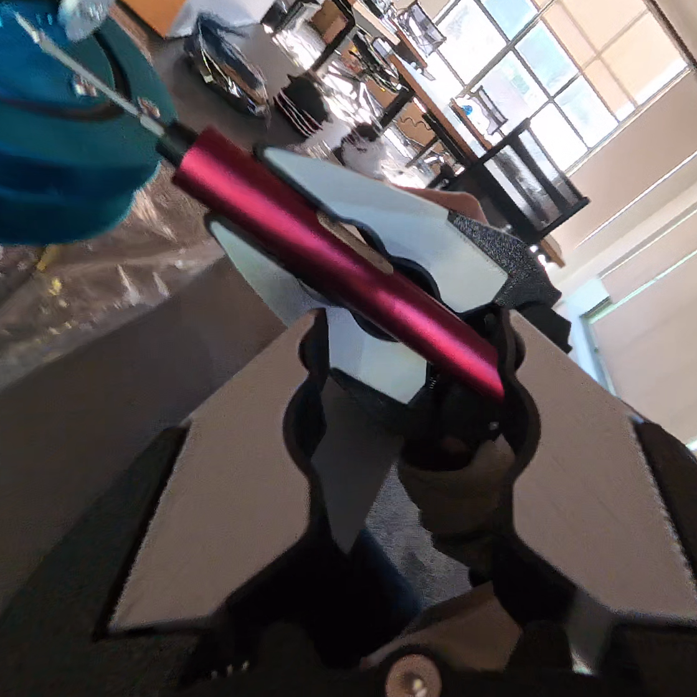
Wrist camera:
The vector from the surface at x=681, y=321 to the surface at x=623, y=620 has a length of 3781 millimeters.
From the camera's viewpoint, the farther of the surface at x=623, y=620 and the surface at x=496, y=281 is the surface at x=496, y=281.
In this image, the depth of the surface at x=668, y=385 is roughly 2650 millimeters.
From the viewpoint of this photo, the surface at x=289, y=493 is 79 millimeters away.
